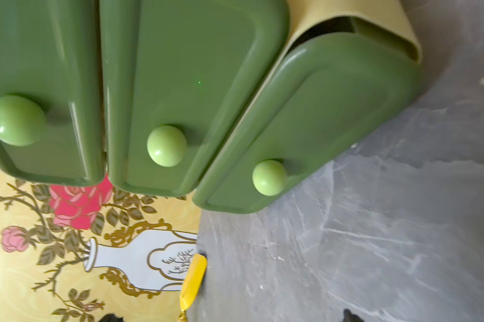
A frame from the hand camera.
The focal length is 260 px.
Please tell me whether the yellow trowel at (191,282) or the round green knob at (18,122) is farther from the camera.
Of the yellow trowel at (191,282) and the round green knob at (18,122), the one farther from the camera is the yellow trowel.
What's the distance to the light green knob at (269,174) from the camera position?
In camera coordinates, the light green knob at (269,174) has a depth of 17.0 centimeters.
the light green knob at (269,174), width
Width-wise, the light green knob at (269,174) comes in at 2.2 centimeters.
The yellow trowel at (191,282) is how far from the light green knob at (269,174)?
The estimated distance from the yellow trowel at (191,282) to the light green knob at (269,174) is 31.7 centimeters.
